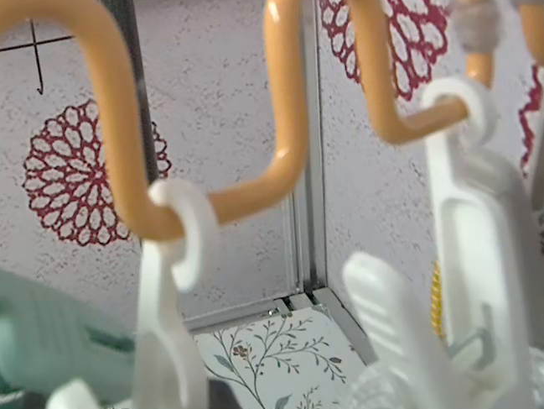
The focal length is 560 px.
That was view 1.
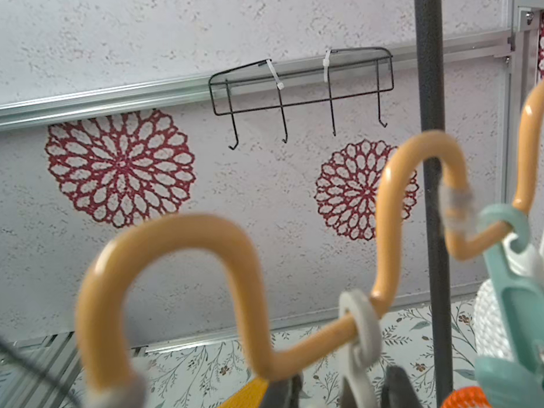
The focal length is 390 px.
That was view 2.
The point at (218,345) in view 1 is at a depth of 65.0 centimeters.
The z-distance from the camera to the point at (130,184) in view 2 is 65.0 centimeters.
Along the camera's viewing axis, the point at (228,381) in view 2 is 59.7 centimeters out.
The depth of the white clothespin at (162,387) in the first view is 8.4 centimeters.
